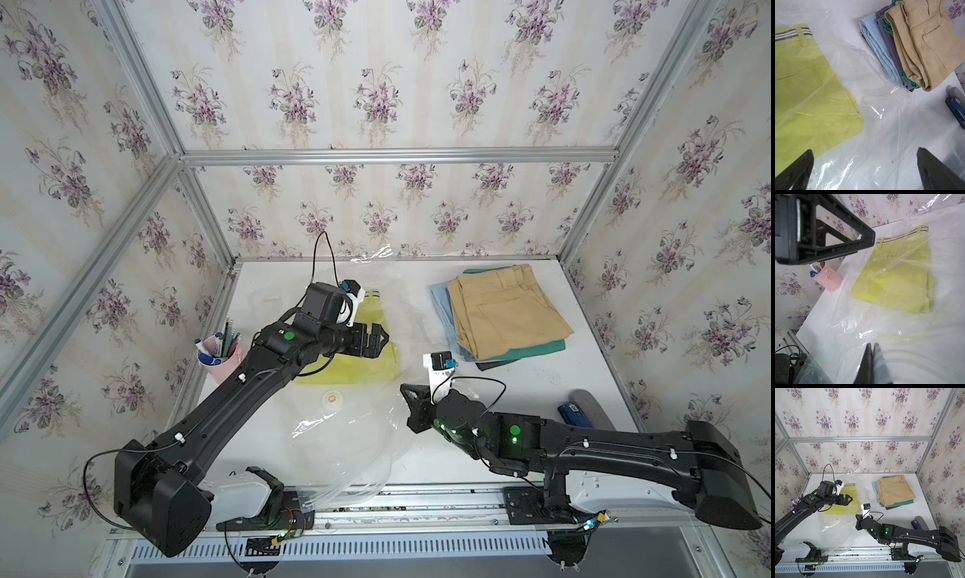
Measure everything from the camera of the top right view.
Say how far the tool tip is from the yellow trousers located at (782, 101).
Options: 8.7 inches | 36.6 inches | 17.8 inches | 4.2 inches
8.7 inches

